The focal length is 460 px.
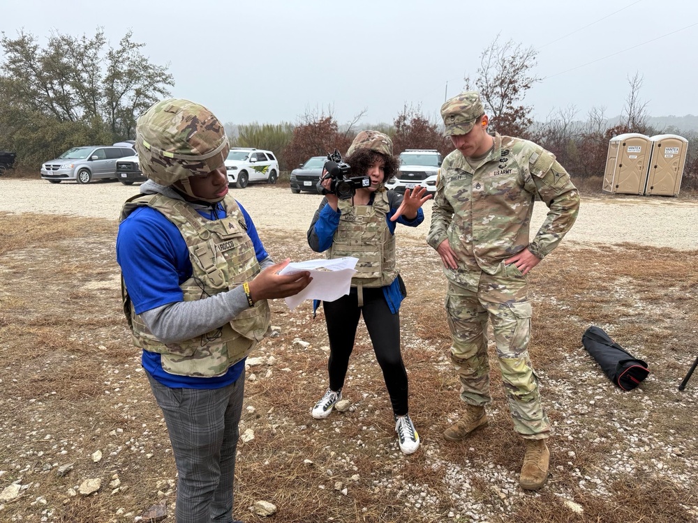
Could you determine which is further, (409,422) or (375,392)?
(375,392)

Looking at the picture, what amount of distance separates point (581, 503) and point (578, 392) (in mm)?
1199

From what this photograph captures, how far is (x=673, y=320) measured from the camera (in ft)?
14.9

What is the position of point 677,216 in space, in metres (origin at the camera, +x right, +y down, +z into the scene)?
(8.60, -1.18, 11.92)

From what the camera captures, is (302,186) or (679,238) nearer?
(679,238)

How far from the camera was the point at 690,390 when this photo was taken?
10.9ft

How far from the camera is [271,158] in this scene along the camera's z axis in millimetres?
20734

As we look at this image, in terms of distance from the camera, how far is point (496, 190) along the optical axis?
242cm

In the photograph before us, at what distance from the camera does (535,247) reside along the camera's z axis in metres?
2.41

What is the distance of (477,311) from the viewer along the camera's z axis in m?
2.65

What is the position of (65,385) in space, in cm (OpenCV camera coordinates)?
(-216, 95, 347)

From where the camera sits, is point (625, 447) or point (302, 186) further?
point (302, 186)

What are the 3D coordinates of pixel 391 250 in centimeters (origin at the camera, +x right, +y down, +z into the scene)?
(26, -7, 276)

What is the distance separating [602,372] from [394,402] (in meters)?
1.87

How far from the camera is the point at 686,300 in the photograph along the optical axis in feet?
16.6

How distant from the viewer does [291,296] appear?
161cm

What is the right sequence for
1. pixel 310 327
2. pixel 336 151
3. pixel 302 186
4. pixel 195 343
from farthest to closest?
pixel 302 186
pixel 310 327
pixel 336 151
pixel 195 343

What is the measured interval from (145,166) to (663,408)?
11.5 feet

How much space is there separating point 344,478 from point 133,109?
29.7m

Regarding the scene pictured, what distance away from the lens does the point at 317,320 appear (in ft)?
16.0

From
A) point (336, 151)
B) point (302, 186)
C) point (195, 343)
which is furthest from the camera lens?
point (302, 186)

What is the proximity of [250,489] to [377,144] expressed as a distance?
2.05 meters

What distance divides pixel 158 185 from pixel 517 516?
7.36 ft
